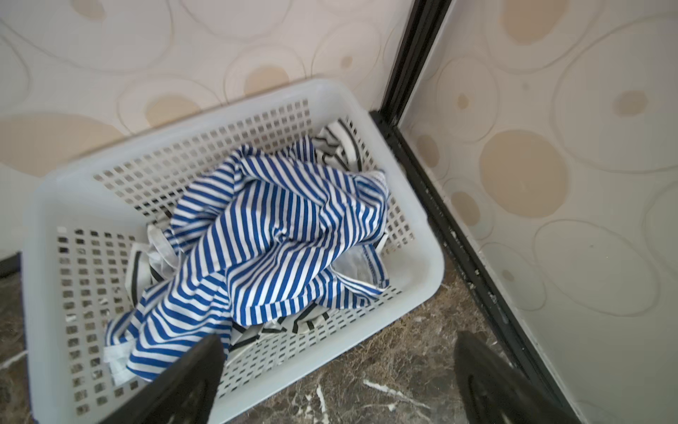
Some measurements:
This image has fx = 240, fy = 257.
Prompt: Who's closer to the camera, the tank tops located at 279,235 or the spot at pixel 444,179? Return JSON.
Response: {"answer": "tank tops located at 279,235"}

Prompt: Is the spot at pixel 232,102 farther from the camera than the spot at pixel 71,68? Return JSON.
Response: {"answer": true}

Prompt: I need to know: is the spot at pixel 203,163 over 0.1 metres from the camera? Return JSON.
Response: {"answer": true}

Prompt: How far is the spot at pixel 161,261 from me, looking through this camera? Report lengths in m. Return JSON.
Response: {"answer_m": 0.272}

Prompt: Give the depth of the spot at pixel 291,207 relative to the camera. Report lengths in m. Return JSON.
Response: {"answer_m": 0.242}

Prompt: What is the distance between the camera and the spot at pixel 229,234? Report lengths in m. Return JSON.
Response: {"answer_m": 0.226}

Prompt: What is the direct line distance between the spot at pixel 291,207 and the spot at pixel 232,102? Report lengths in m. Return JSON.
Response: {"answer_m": 0.157}

